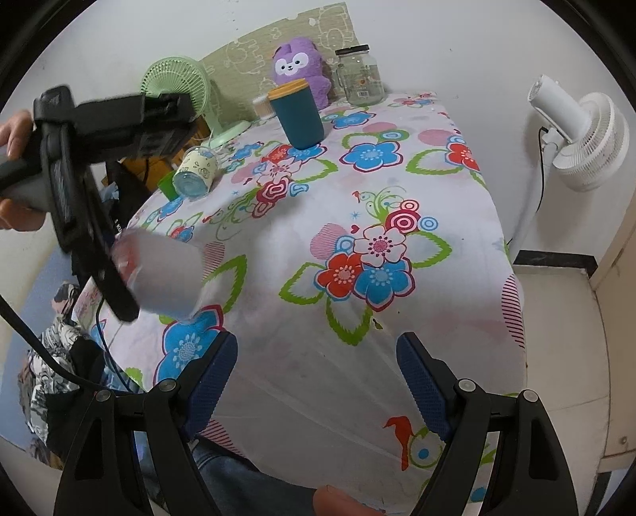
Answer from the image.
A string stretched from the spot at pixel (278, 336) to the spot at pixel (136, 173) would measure 1243 millimetres.
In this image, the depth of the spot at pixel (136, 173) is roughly 892 millimetres.
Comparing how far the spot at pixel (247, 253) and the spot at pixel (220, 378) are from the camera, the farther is the spot at pixel (247, 253).
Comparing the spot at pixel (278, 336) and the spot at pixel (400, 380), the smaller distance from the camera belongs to the spot at pixel (400, 380).
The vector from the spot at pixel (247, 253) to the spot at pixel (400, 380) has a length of 173 millimetres.
